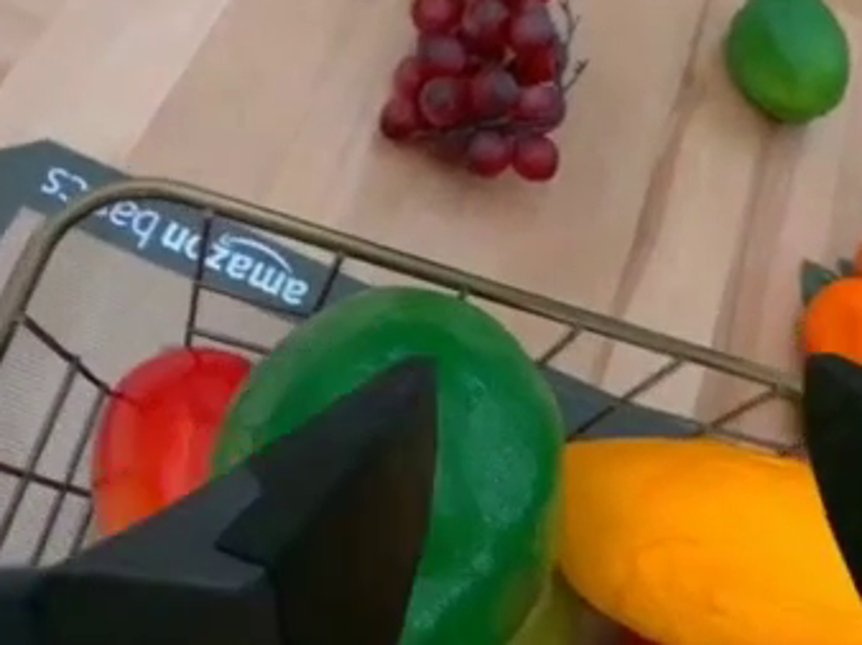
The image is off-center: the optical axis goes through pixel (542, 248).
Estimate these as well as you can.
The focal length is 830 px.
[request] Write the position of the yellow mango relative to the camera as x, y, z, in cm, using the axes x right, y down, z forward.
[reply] (3.8, 7.2, 19.9)
